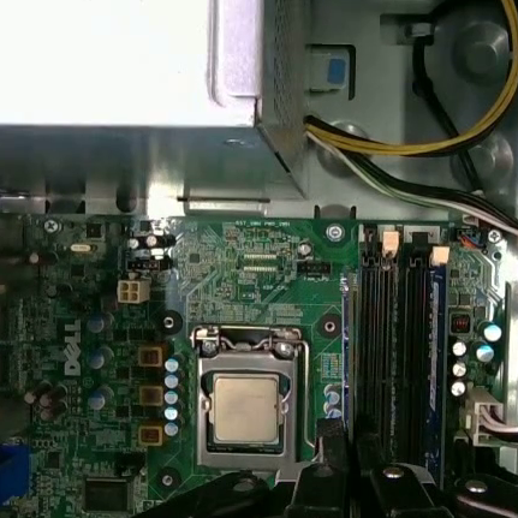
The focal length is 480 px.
Measured in 3D, the distance from the square processor socket located at (245, 399) to the motherboard located at (168, 353) is 4.2 centimeters.
A gripper closing on the square processor socket located at (245, 399) needs an opening of about 3.0 centimeters.
From the lens, the motherboard located at (168, 353) is about 22.0 centimeters away.
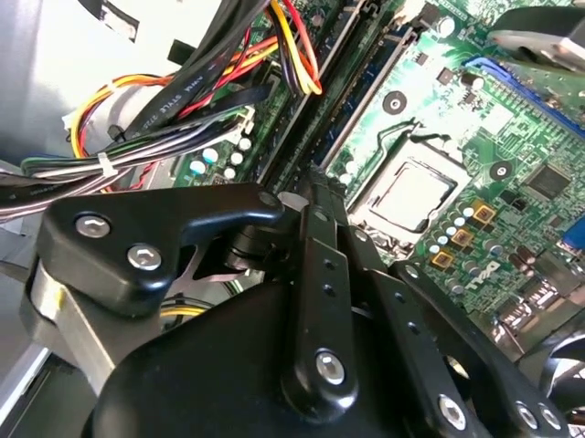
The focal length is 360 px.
From the lens, the square processor socket located at (419, 182) is about 19.5 centimeters away.
